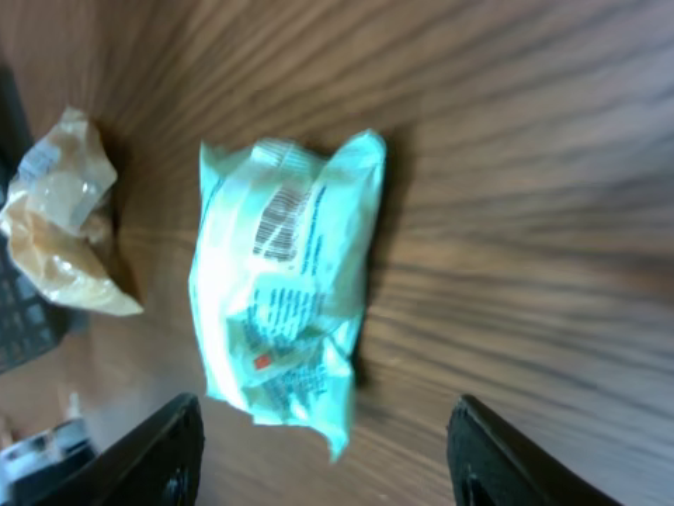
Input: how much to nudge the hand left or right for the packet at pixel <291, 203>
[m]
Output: 0.009 left
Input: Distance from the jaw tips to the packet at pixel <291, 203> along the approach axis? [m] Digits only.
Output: 0.054
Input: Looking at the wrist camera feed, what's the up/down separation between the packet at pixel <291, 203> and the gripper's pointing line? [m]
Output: 0.029 up
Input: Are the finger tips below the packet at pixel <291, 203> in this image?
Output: yes
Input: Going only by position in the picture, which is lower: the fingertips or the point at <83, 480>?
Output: the point at <83, 480>
